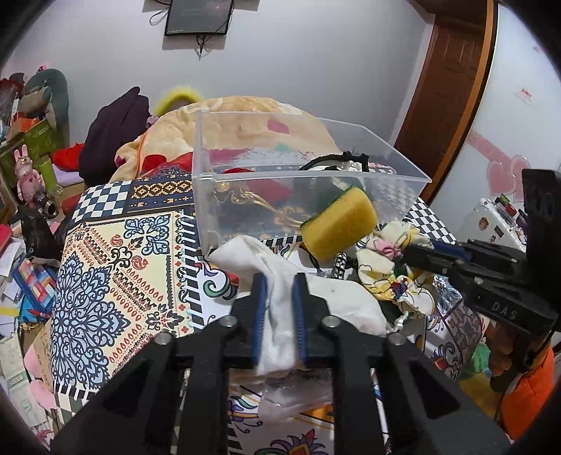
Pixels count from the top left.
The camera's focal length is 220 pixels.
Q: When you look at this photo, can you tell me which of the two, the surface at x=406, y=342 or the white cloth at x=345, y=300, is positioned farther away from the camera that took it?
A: white cloth at x=345, y=300
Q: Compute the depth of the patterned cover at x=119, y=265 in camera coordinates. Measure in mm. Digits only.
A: 148
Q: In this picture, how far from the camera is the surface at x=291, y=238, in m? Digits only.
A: 0.208
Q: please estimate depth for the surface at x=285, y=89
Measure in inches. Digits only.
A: 55.5
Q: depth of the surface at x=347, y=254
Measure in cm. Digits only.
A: 16.7
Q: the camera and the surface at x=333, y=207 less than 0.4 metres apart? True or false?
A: True
